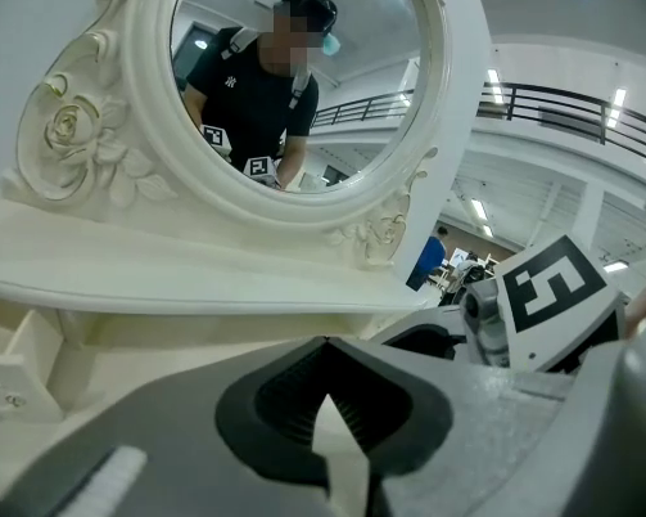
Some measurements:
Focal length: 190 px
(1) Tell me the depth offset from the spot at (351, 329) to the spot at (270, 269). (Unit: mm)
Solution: I'd say -101 mm.
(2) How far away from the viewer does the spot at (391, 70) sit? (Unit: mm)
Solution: Approximately 3178 mm.
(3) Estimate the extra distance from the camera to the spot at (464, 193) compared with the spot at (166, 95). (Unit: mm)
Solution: By about 3184 mm.
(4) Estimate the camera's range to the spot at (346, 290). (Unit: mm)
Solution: The depth is 290 mm.
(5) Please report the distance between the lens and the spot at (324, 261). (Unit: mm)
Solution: The camera is 356 mm from the spot at (324, 261).
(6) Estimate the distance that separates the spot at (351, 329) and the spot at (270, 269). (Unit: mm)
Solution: roughly 199 mm
